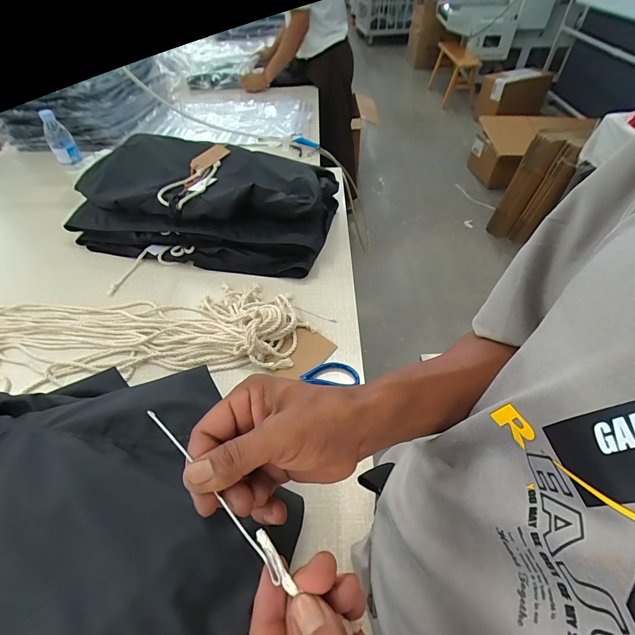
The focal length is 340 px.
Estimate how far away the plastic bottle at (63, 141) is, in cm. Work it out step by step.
Endpoints: (43, 109), (74, 165)
Physical size ≈ 18.4 cm
Apparent size = √((74 - 43)² + (165 - 109)²) = 64 px
Depth = focal length · physical size / apparent size = 340 · 18.4 / 64 = 97.7 cm
